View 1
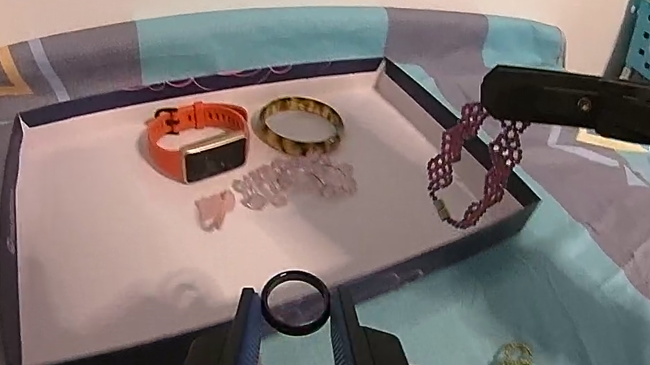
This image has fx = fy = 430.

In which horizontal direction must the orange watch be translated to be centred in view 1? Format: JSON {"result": "right"}
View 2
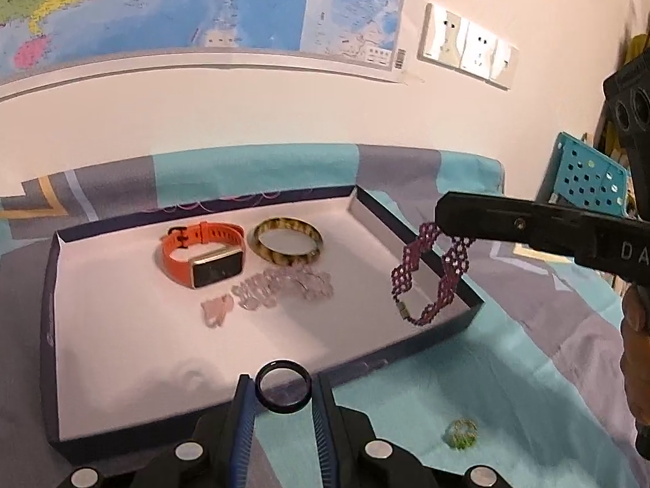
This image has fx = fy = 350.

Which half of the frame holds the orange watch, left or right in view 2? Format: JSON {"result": "left"}
